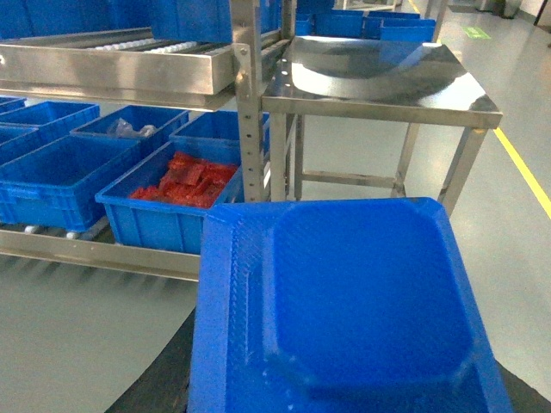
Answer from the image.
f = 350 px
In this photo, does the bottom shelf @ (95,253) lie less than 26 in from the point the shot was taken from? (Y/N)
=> N.
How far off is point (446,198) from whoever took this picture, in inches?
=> Somewhere near 37 in.
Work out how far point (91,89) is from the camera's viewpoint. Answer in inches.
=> About 28 in.
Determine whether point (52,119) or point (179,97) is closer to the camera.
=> point (179,97)
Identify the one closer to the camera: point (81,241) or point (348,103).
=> Looks like point (348,103).
